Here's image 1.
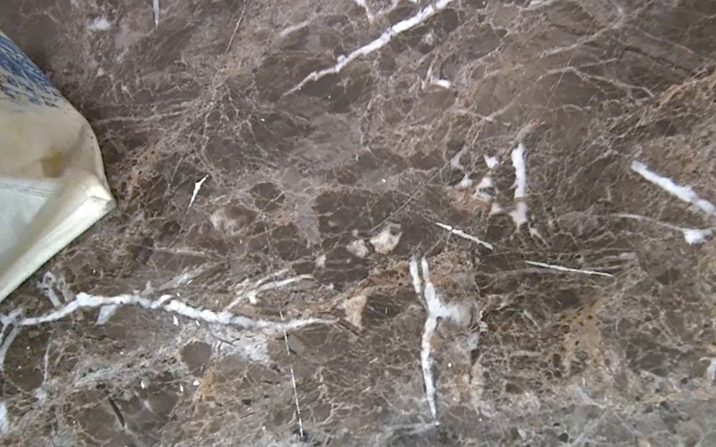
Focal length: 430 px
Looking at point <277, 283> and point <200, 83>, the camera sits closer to point <277, 283>.
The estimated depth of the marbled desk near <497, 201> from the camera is 20.5 centimetres.
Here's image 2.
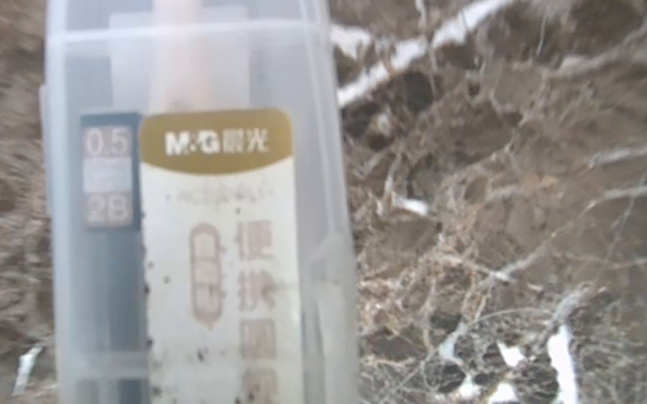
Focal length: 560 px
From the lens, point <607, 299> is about 18.6 centimetres away.
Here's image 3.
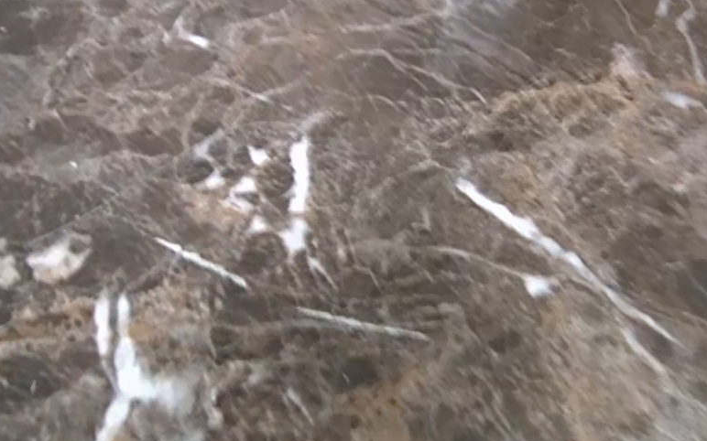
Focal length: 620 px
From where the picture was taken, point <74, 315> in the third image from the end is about 26.2 centimetres away.
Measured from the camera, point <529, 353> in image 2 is 18.6 centimetres away.
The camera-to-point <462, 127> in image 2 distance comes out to 18.7 centimetres.
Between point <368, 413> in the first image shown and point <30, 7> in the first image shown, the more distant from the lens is point <30, 7> in the first image shown.
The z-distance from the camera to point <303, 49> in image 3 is 22.4 centimetres.
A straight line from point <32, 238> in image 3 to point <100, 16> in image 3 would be 7.8 centimetres long.
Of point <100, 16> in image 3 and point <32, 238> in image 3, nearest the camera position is point <32, 238> in image 3.
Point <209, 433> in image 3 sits 17.2 centimetres from the camera.
